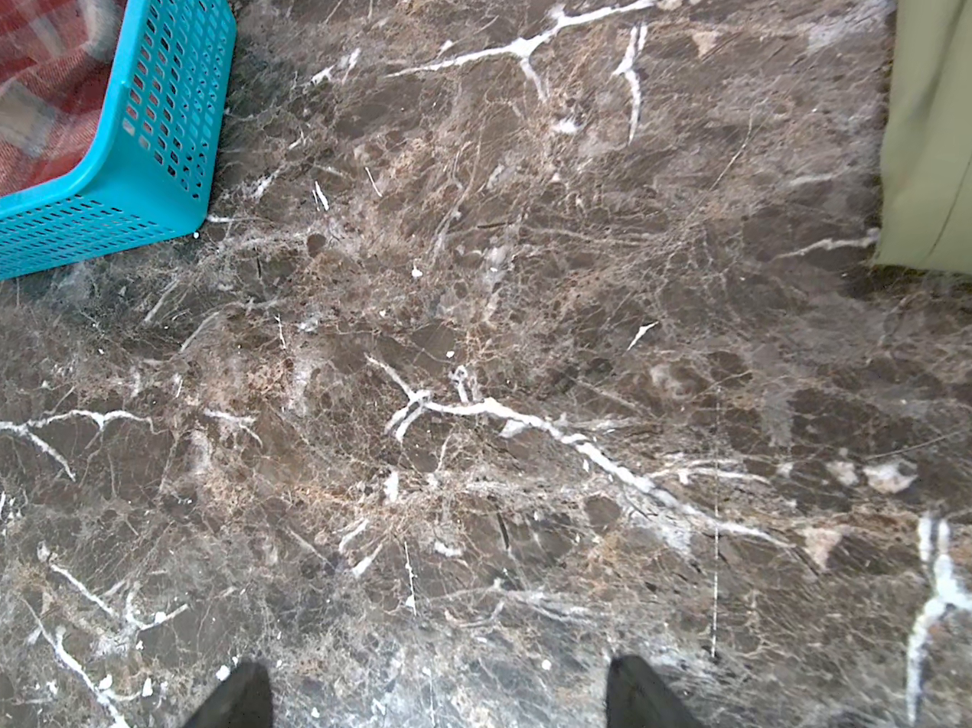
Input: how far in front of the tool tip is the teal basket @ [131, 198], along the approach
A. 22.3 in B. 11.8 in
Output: B
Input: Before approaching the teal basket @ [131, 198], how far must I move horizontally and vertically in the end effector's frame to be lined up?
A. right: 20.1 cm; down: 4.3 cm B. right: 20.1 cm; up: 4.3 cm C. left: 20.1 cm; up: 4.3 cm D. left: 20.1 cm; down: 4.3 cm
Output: C
